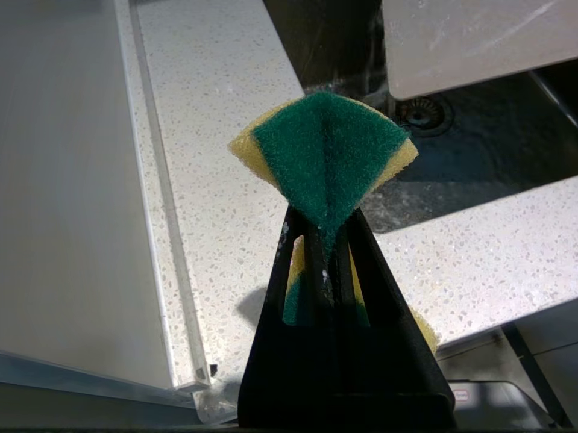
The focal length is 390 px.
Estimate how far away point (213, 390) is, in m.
0.28
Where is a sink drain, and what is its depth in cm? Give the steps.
Location: (425, 113)
Endpoints: (398, 119), (452, 113)
Span in the image = sqrt((452 - 398)^2 + (119 - 113)^2) = 54 px
Actual span: about 9.8 cm
Distance = focal length * actual span / span in the image = 390 * 9.8 / 54 = 70.8 cm
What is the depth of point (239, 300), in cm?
31.5
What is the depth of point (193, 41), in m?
0.47
